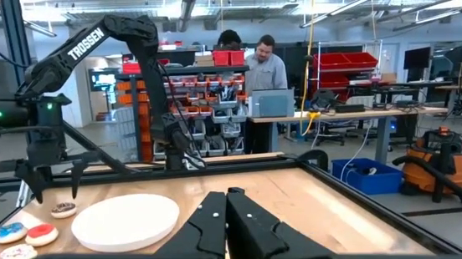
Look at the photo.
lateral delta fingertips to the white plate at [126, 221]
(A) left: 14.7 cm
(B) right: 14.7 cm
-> A
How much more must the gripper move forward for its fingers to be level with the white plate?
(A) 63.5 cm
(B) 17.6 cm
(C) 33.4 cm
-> C
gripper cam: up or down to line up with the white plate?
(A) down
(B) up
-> A
